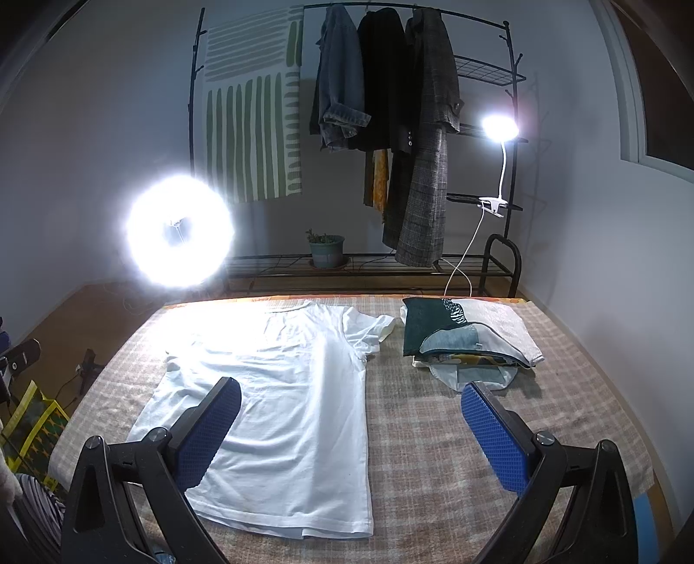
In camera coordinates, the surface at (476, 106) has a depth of 1066 mm.
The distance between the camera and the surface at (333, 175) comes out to 1434 mm.
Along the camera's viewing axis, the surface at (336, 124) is 699 mm out.
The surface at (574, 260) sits 957 mm from the camera.
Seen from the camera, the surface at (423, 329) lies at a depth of 482 mm.
